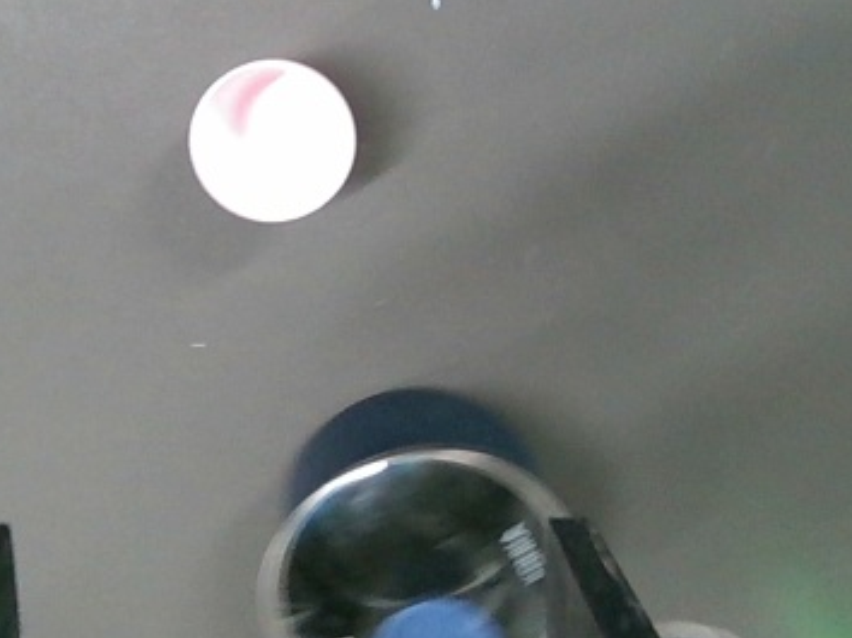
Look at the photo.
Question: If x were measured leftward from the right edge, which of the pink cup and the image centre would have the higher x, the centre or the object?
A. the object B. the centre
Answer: A

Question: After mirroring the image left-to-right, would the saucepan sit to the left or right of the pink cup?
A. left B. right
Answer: A

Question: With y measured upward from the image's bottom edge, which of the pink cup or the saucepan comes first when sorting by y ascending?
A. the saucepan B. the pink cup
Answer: A

